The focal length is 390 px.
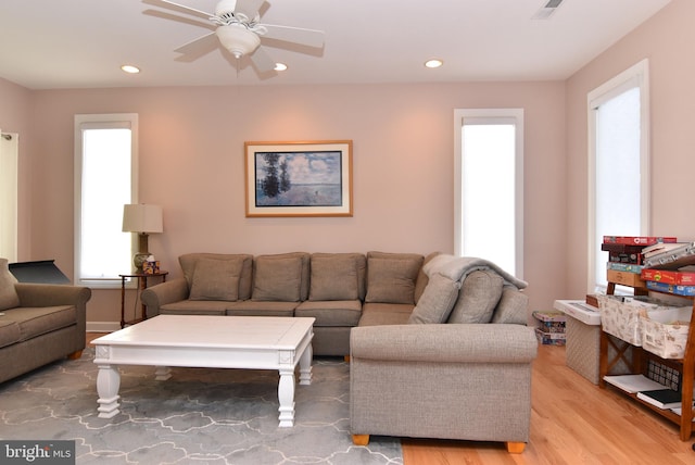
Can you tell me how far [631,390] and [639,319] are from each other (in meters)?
0.50

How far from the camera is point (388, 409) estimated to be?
2035 millimetres

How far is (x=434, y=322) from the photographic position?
2209 mm

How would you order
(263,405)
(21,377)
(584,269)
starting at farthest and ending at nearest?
(584,269)
(21,377)
(263,405)

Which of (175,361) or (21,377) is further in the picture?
(21,377)

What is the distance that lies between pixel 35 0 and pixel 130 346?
2437 mm

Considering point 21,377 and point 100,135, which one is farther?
point 100,135

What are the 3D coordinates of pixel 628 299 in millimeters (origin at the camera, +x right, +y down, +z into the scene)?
(1904, 453, 2678)

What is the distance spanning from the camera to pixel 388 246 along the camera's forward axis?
14.0ft

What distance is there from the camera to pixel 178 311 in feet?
11.5

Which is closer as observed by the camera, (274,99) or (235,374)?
(235,374)

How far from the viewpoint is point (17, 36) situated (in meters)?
3.20

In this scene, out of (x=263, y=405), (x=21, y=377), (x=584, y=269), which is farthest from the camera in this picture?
(x=584, y=269)

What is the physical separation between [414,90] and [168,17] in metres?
2.44

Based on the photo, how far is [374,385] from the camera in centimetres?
204

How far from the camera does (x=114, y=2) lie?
2727 mm

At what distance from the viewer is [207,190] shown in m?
4.35

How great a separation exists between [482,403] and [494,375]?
0.51 ft

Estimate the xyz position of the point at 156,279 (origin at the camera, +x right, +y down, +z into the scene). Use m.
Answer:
(-2.12, 0.53, 4.40)

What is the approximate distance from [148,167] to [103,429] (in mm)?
2929

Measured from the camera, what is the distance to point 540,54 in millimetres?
3551

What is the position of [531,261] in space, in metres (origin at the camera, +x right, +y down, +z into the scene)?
(1.95, 0.31, 4.19)

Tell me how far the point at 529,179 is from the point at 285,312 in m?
2.87
